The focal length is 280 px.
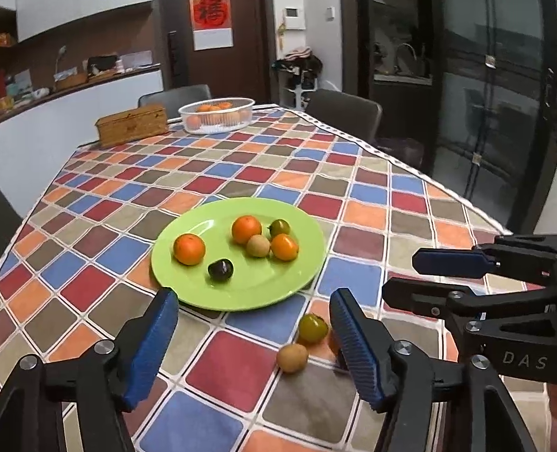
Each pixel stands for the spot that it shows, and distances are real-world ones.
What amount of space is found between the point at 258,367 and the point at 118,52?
226.3cm

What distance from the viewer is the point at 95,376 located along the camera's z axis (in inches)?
2.26

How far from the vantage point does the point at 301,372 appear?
0.746 feet

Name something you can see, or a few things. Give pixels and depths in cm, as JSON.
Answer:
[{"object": "green plate", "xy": [294, 275], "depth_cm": 30.9}, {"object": "wicker box", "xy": [132, 129], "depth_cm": 82.7}]

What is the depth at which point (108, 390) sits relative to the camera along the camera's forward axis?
0.055 m

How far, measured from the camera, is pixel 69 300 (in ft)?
0.922

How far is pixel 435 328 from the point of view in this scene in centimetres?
25.4

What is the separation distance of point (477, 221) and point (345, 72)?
1745 mm

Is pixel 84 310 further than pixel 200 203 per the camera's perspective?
No

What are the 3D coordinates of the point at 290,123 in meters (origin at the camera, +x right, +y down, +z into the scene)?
(0.044, -0.346, 0.914)

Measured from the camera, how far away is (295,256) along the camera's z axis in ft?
1.100

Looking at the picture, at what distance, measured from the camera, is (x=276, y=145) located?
0.715 m

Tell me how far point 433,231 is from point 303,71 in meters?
1.980

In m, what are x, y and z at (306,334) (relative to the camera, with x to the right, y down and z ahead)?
(0.027, 0.099, 0.244)

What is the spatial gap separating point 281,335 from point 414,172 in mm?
483

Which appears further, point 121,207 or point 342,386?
point 121,207

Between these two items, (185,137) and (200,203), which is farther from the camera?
(185,137)

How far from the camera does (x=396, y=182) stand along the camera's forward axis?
535 millimetres
